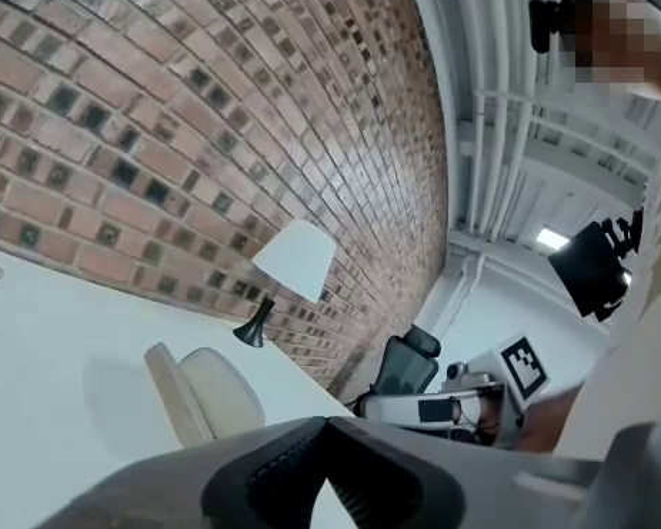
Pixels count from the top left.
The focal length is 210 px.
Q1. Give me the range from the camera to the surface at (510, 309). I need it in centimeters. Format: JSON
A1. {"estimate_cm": 229.7}

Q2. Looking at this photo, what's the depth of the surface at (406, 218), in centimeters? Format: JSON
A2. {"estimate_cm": 135.2}

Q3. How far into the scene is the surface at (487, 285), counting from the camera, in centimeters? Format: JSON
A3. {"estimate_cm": 253.1}

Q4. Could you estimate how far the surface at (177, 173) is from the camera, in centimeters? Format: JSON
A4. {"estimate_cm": 39.8}

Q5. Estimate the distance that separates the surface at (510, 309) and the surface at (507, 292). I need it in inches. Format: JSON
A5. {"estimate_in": 9.0}

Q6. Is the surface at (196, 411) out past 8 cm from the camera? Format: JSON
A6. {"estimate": true}

